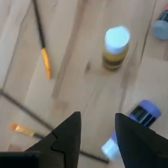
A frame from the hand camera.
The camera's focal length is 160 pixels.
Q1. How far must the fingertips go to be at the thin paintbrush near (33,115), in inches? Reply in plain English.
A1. From the fingertips, the distance to the thin paintbrush near (33,115) comes to 7.6 inches.

